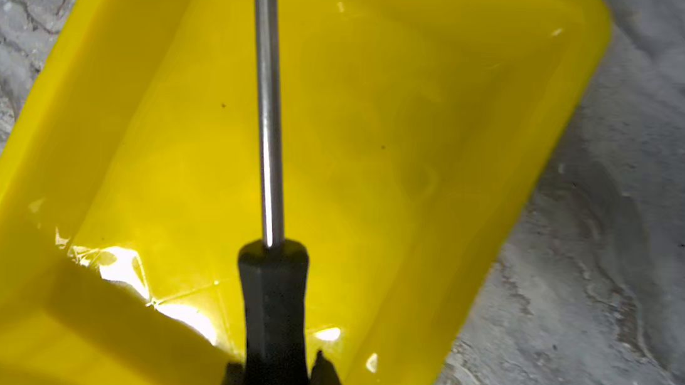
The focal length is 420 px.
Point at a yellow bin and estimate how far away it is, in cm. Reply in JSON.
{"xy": [63, 93], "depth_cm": 16.7}
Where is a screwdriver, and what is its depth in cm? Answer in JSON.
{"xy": [271, 145], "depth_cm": 9.3}
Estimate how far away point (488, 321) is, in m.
0.213
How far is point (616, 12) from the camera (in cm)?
21.7
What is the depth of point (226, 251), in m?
0.226
